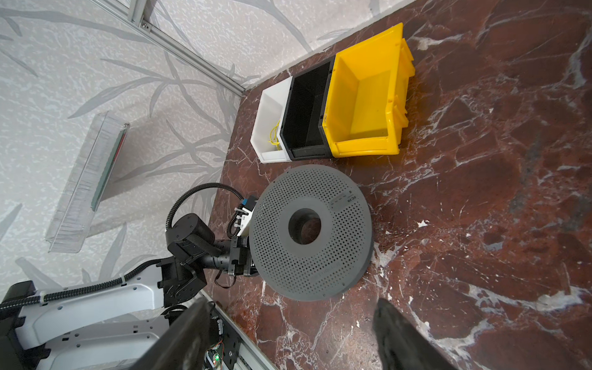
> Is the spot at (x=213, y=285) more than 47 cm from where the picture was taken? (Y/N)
Y
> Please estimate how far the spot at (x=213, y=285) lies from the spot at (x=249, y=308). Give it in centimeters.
Looks like 20.7 cm.
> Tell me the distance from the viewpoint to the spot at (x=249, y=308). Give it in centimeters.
About 52.2 cm from the camera.
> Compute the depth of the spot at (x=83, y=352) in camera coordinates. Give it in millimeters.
It's about 355 mm away.
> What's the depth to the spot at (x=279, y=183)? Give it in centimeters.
About 33.4 cm from the camera.
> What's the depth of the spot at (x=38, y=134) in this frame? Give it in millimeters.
About 538 mm.
